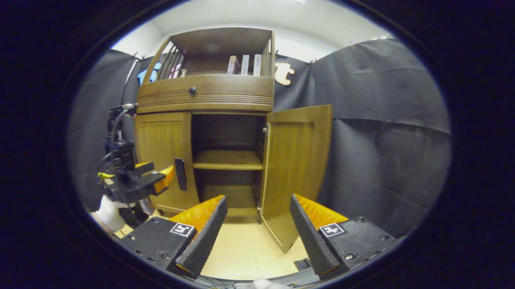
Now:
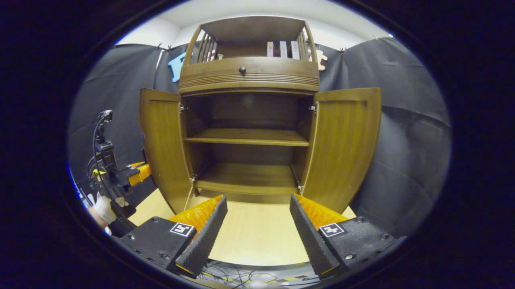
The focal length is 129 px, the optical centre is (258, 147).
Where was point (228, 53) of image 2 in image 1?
[192, 68]
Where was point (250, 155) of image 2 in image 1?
[208, 176]
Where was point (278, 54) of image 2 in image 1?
[239, 70]
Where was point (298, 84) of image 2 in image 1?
[249, 105]
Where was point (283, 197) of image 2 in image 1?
[245, 217]
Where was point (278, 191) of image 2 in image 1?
[240, 212]
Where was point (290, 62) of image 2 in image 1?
[243, 80]
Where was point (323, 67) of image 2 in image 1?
[289, 82]
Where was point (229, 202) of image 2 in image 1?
hidden
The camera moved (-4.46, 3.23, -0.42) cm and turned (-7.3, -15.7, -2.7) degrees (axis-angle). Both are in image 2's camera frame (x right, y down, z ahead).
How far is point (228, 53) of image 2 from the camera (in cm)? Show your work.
Same point in image 1: (192, 68)
Lens distortion: too large to triangulate
Depth ~ 56.9 cm
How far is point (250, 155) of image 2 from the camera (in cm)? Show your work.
Same point in image 1: (208, 176)
Lens distortion: too large to triangulate
Depth ~ 76.0 cm
